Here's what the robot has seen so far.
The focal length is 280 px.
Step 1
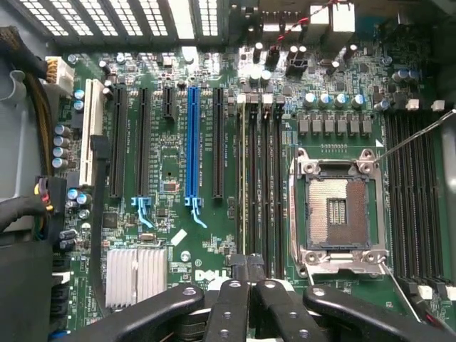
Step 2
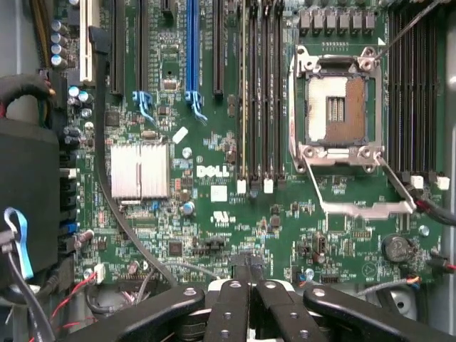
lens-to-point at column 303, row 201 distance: 23.0 centimetres
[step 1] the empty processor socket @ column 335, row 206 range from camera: 22.5 centimetres
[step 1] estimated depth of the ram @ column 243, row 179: 22.6 centimetres
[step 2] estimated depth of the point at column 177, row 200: 23.0 centimetres
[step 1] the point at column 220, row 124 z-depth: 22.9 centimetres
